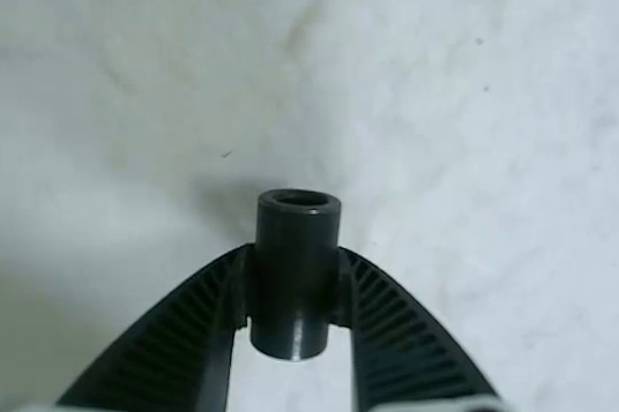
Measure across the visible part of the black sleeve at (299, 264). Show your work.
Physical span ≈ 4.1 cm
Edge pixels: (299, 189), (299, 360)
Apparent span = 360 - 189 = 171 px
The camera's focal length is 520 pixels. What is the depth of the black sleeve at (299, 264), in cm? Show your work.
Distance = focal length × physical span / apparent span = 520 × 4.1 / 171 = 12.5 cm
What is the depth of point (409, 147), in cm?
13.4
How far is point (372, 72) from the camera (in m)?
0.127
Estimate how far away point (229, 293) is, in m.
0.114
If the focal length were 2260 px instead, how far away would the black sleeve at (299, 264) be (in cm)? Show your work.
Distance = focal length × physical span / apparent span = 2260 × 4.1 / 171 = 54.2 cm
